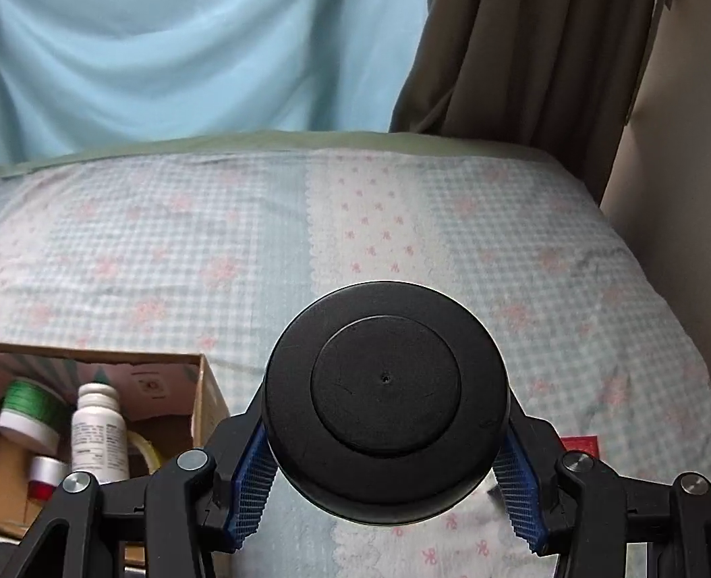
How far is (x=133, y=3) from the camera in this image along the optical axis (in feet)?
2.177

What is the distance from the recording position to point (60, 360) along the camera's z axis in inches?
11.78

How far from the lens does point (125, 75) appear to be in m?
0.784

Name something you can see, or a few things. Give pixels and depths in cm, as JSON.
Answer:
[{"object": "checked blue-and-pink bedspread", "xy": [150, 267], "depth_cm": 49.2}, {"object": "round black-lidded jar", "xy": [384, 410], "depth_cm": 6.8}, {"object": "open brown cardboard box", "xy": [207, 396], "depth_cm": 30.1}, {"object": "white pill bottle", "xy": [98, 434], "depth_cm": 26.4}]

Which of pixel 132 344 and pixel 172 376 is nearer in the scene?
pixel 172 376

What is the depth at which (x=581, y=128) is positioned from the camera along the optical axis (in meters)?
0.761

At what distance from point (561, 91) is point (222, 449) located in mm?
902

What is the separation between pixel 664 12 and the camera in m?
0.512

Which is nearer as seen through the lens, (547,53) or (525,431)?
(525,431)

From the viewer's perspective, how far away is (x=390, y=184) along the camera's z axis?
62.5 centimetres

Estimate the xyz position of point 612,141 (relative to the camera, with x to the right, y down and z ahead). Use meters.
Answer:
(0.543, -0.313, 0.722)

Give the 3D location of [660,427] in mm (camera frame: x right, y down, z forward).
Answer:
(339, 161, 357)

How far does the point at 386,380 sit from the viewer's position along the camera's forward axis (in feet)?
0.234

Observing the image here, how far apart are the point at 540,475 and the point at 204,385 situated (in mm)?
275

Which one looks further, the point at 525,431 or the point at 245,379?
the point at 245,379

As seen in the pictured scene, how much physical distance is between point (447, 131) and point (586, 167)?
1.063 feet

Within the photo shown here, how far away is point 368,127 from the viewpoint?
38.08 inches

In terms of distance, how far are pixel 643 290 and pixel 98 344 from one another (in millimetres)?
739
